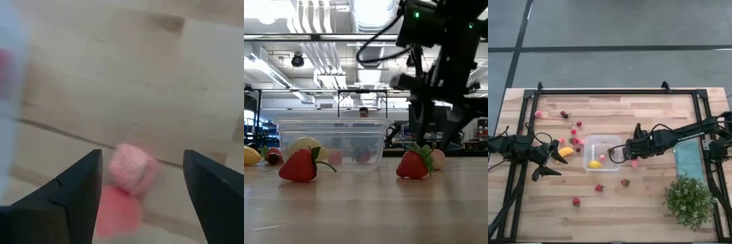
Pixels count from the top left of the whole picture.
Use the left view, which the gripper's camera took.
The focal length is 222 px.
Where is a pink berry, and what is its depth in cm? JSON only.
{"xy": [132, 169], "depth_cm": 12.8}
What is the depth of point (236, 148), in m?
0.128
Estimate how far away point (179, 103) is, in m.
0.132
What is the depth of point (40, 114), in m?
0.153
